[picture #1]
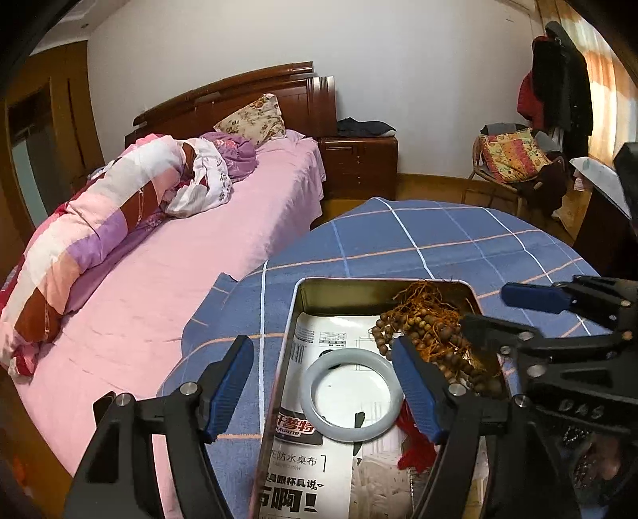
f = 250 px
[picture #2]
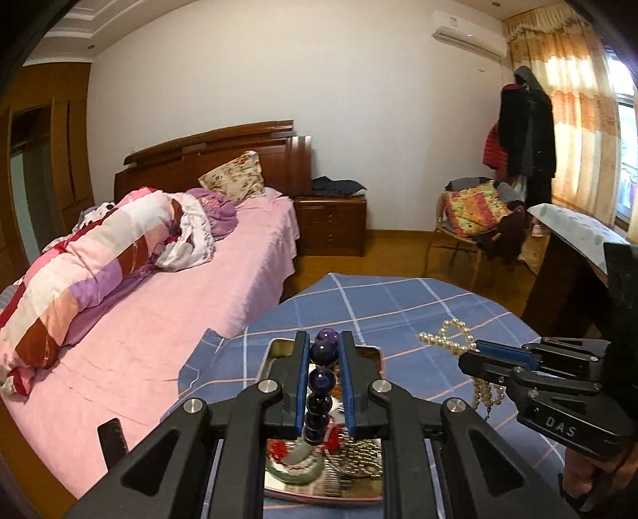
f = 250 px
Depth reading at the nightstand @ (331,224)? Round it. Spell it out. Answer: one hundred eighty centimetres
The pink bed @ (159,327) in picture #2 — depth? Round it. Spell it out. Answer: fifty-eight centimetres
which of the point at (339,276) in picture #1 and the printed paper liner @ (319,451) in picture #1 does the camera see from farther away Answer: the point at (339,276) in picture #1
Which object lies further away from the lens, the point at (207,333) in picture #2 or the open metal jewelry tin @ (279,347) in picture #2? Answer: the point at (207,333) in picture #2
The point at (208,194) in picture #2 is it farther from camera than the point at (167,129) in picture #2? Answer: no
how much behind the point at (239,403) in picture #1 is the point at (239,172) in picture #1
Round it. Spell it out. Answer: eighty-three centimetres
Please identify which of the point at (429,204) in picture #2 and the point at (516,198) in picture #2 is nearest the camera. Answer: the point at (516,198) in picture #2
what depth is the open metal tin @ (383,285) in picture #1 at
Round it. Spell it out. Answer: twenty-one centimetres
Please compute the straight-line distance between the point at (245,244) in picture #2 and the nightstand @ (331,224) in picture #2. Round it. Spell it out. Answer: eighty-seven centimetres
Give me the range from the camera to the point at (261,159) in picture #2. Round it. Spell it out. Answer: one hundred sixty-nine centimetres
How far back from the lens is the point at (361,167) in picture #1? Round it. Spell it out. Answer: one hundred fifty-five centimetres
